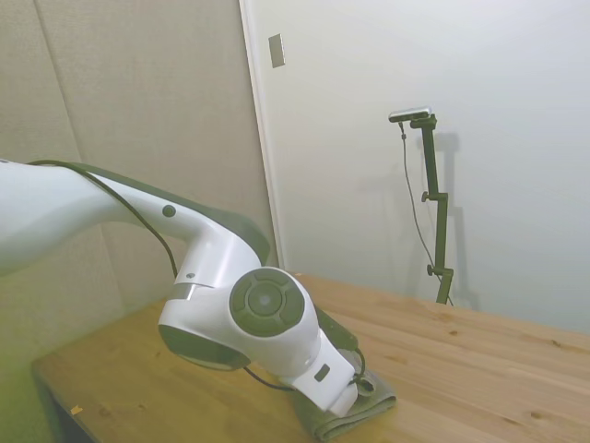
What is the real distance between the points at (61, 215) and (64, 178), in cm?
3.8
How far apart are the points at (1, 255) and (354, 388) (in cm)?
40.6
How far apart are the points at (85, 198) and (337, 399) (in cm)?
36.7
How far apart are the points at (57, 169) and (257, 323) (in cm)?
24.1
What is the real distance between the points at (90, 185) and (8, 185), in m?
0.066
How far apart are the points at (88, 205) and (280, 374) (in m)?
0.279
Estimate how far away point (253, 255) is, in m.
0.434
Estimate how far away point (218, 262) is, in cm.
40.7
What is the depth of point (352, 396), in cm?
47.0
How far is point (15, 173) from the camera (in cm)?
31.2
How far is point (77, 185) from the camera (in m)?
0.345
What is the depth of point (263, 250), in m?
0.451
